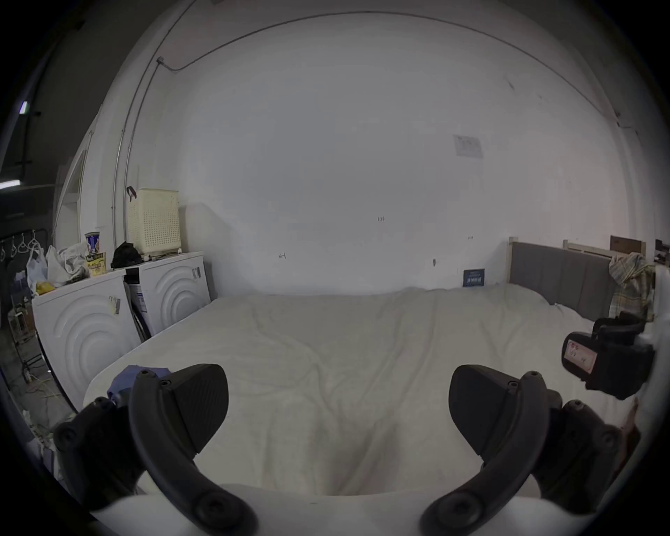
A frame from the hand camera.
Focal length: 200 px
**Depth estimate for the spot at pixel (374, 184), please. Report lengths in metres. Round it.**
I'd say 1.13 m.

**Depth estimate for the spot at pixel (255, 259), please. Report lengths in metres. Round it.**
I'd say 1.32 m.

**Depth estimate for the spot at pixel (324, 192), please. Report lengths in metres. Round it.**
I'd say 1.18 m.

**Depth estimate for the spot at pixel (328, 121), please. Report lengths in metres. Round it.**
I'd say 1.08 m.

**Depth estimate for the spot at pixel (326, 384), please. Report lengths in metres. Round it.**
I'd say 0.47 m.

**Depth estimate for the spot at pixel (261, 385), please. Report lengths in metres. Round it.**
I'd say 0.46 m.

